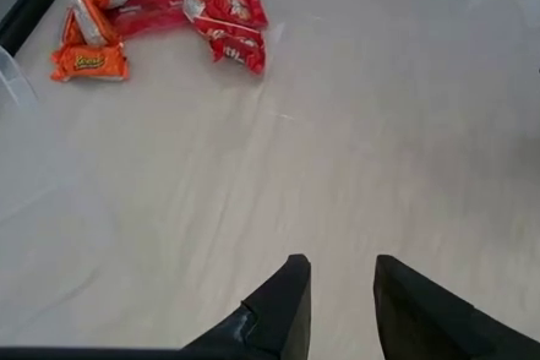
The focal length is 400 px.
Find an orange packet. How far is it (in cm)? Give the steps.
Position in the image: (99, 63)
Endpoints: (55, 63), (126, 63)
Size in the image = 126 - 55 = 71 px
True size: about 7.4 cm
Depth = focal length * true size / size in the image = 400 * 7.4 / 71 = 41.7 cm
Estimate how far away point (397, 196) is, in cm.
39.2
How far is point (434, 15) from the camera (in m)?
0.487
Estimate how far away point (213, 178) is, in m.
0.386
